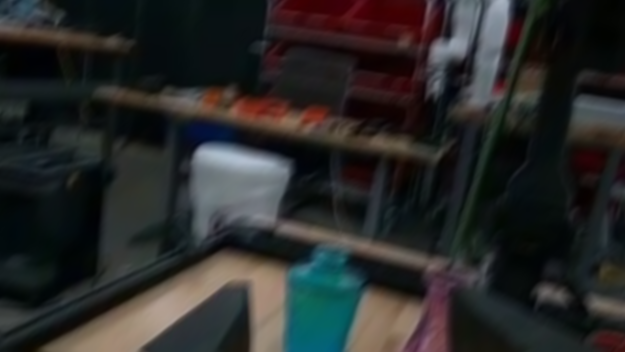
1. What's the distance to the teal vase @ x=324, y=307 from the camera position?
The depth is 0.52 m.
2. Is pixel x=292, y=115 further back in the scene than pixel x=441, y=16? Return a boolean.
False
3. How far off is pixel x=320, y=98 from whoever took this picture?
Somewhere near 3.40 m.
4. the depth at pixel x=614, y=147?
It's roughly 2.53 m from the lens.
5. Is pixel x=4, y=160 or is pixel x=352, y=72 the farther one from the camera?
I'd go with pixel x=352, y=72.
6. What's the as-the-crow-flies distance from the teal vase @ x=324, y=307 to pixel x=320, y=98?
It comes to 2.93 m.
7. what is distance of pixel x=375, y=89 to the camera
Looks like 3.61 m.
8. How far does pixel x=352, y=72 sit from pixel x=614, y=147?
roughly 1.44 m
